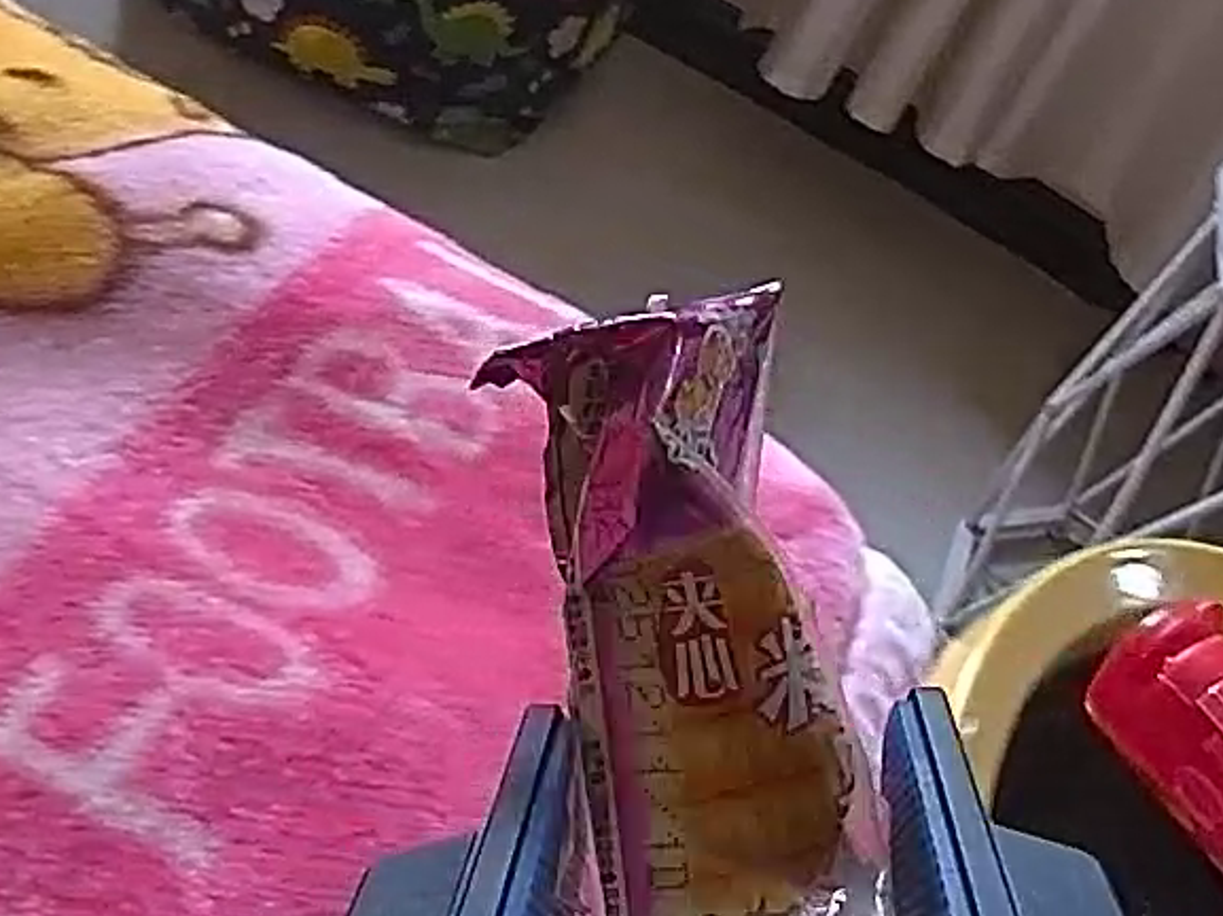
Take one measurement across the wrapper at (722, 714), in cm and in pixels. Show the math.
True span ≈ 2.4 cm
Edge pixels: (579, 741), (838, 694)
Span in the image = √((838 − 579)² + (741 − 694)²) = 263 px
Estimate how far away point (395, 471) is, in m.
0.291
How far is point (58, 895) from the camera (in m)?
0.193
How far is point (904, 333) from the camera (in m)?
1.335
